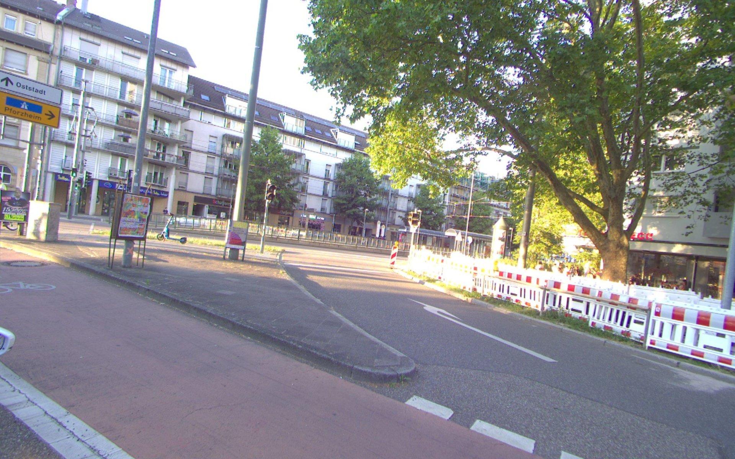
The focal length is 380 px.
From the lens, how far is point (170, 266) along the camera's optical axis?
927 cm

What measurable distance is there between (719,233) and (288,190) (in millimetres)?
43540

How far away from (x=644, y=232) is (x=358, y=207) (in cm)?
4328

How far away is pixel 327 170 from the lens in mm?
62756

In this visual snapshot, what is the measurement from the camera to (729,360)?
6.70 metres

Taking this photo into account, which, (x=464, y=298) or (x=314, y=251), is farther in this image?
(x=314, y=251)

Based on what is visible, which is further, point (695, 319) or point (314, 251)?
point (314, 251)

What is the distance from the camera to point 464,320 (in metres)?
8.50

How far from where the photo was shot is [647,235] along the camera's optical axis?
23048mm

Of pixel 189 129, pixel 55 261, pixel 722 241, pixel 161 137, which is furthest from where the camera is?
pixel 189 129

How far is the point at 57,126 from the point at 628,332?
53.9 feet

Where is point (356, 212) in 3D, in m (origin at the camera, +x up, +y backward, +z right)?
(3.94, -57.68, -1.84)

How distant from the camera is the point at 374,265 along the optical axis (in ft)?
70.6

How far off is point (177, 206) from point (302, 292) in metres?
48.1

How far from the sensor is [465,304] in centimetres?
1135

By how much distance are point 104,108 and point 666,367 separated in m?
51.5

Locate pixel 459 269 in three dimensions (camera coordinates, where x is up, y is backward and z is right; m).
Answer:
(-1.11, -14.51, 3.49)

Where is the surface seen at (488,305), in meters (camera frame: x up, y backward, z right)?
(-1.91, -11.33, 3.59)

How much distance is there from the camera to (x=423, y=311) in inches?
346

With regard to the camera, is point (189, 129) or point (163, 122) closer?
point (163, 122)

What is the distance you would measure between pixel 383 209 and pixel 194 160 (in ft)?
107

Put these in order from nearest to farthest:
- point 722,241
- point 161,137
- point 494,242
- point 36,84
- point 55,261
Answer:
point 55,261 < point 36,84 < point 722,241 < point 494,242 < point 161,137

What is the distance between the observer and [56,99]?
448 inches
